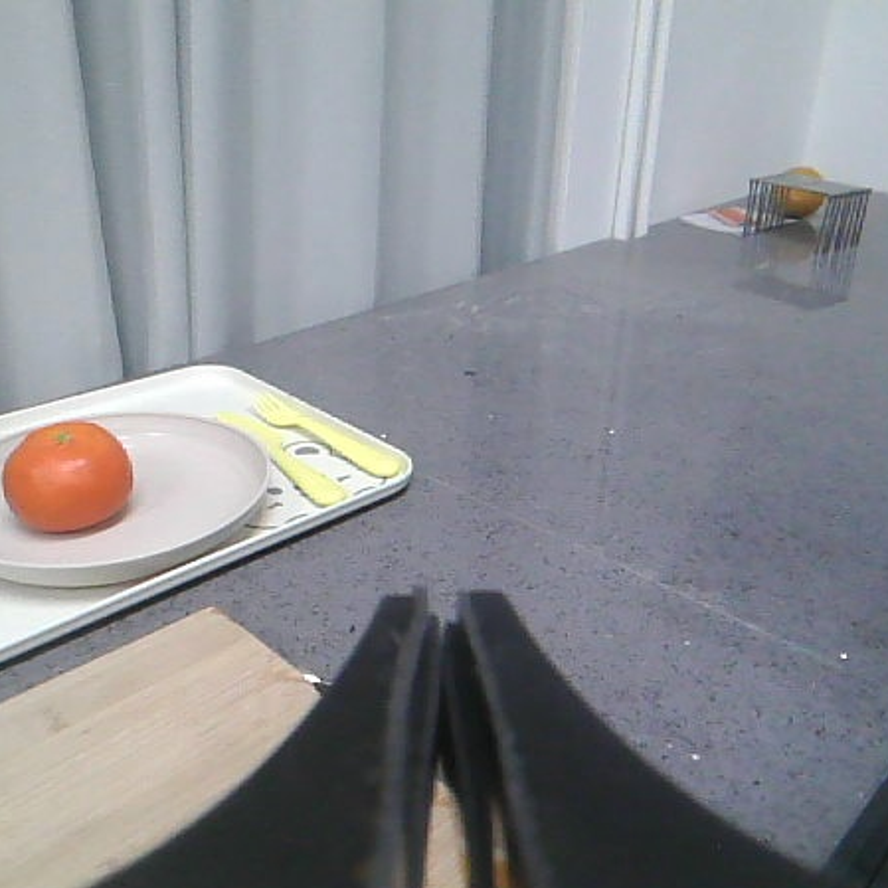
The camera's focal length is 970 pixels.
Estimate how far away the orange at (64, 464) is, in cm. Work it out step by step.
True size ~ 6.4 cm
Endpoints: (56, 423), (77, 528)
Size in pixels = sqrt((77 - 56)**2 + (528 - 423)**2) = 107 px
Depth = focal length * true size / size in pixels = 970 * 6.4 / 107 = 58.0 cm
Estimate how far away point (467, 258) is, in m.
1.120
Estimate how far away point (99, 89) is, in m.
0.759
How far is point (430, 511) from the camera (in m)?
0.631
